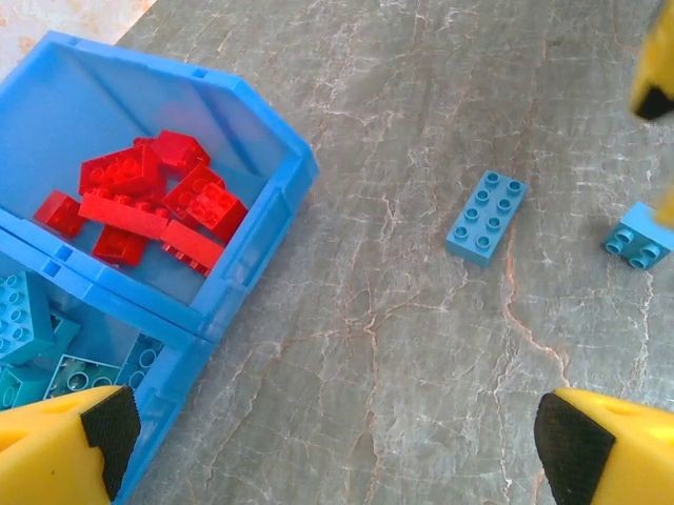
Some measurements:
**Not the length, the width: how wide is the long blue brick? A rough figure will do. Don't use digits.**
thirty-one millimetres

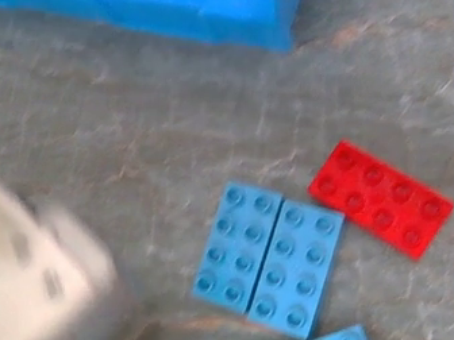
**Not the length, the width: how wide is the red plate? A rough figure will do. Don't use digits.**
thirty-two millimetres

